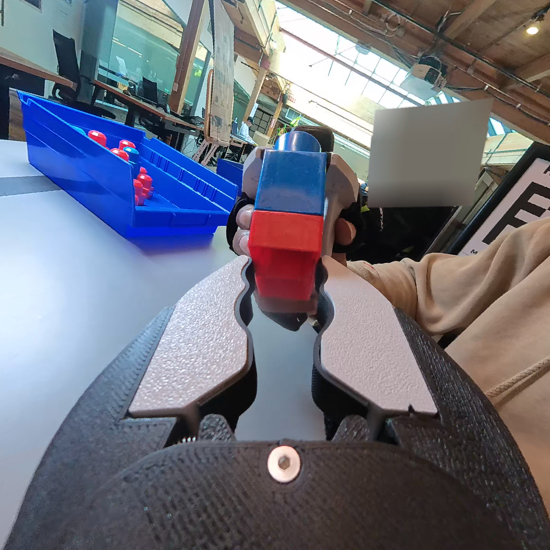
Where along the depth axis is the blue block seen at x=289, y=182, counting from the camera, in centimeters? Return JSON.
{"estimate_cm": 12.6}
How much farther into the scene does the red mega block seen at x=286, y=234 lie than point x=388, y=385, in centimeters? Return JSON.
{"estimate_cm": 5.2}
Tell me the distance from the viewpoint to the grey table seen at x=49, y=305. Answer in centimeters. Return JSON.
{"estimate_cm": 24.0}
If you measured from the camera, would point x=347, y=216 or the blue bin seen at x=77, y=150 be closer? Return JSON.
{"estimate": "point x=347, y=216"}
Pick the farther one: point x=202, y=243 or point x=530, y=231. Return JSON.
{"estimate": "point x=202, y=243"}
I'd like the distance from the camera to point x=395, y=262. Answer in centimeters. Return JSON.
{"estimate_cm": 46.2}
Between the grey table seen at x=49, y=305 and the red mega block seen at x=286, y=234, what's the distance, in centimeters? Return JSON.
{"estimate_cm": 23.5}
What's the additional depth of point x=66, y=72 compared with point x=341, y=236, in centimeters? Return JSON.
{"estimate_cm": 289.0}
